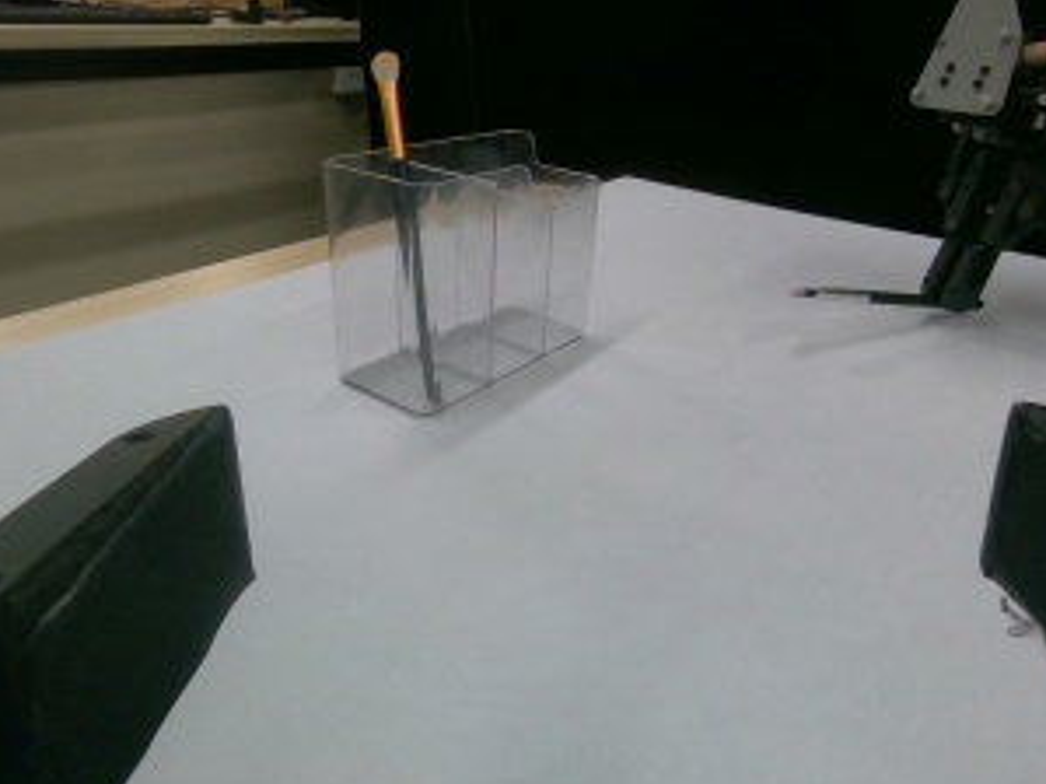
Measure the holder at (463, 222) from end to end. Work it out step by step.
Actual size: about 12.5 cm
Edges: (456, 138), (477, 389)
Size in pixels = sqrt((477 - 456)^2 + (389 - 138)^2) = 252 px
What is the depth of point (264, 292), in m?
0.446
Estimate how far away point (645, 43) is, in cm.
133.5
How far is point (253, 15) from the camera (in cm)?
174.4
